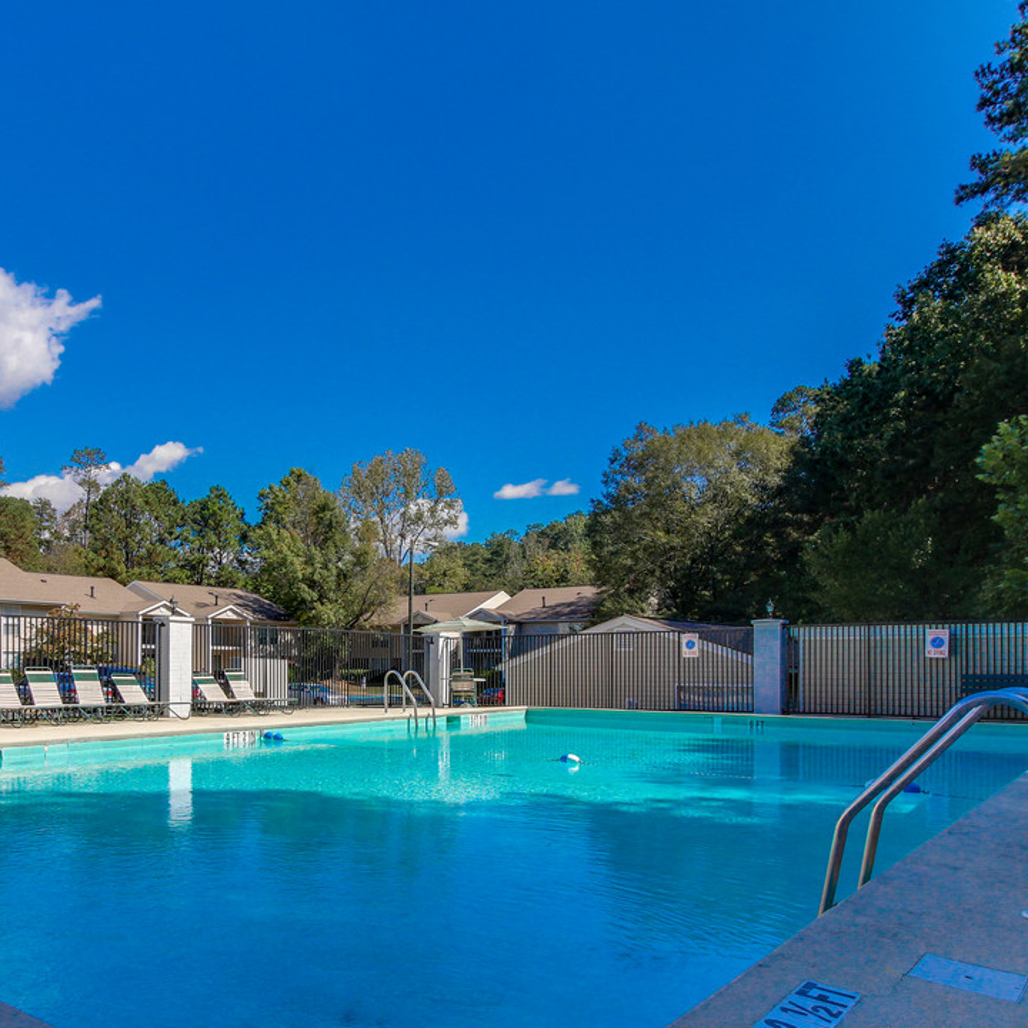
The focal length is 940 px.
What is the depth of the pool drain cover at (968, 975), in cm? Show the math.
Edges: (915, 964), (1025, 990)
Actual size ≈ 31.4 cm
Size in the image = √((1025 - 915)² + (990 - 964)²) = 113 px
Depth = focal length · actual size / size in the image = 940 · 31.4 / 113 = 261.2 cm
